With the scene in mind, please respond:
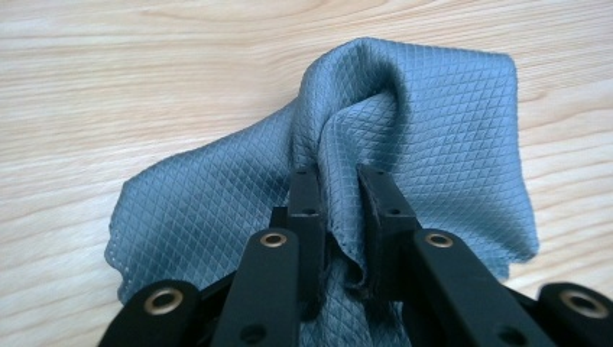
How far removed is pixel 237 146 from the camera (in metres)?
0.102

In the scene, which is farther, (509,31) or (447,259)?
(509,31)

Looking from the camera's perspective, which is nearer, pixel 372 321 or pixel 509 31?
pixel 372 321

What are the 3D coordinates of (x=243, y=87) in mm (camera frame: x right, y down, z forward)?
(-28, -39, 142)

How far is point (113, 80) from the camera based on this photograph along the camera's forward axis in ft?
0.445

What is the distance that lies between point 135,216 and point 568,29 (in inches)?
10.21

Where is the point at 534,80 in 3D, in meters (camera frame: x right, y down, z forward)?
(0.124, -0.050, 0.168)

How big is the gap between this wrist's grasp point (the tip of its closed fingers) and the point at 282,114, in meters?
0.034

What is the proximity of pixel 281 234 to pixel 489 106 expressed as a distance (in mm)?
70

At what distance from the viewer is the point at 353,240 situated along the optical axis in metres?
0.082

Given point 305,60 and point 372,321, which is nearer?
point 372,321

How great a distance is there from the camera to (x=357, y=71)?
0.098 meters

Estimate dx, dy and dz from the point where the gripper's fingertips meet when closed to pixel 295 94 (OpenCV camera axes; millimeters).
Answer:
(-15, -43, 31)

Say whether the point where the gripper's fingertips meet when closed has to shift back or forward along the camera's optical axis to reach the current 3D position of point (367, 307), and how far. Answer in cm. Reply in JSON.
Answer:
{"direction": "back", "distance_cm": 3.2}

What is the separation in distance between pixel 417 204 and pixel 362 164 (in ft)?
0.071

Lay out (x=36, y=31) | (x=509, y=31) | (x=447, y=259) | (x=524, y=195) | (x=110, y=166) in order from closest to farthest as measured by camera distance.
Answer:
(x=447, y=259) → (x=524, y=195) → (x=110, y=166) → (x=36, y=31) → (x=509, y=31)

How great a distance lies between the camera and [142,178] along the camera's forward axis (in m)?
0.093

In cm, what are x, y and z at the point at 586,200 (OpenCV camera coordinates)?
(12.3, 1.2, 13.5)

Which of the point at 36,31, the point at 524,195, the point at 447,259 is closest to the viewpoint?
the point at 447,259

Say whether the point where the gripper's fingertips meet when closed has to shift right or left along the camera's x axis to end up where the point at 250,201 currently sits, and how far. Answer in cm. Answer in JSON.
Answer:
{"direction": "left", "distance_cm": 2.8}

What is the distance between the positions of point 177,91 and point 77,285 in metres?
0.083

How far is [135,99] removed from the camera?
13.3 cm

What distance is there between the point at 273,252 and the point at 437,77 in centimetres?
6.9

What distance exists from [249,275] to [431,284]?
0.112 ft

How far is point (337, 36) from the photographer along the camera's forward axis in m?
0.166

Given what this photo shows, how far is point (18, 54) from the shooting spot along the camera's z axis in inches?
5.37

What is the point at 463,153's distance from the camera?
0.304 ft
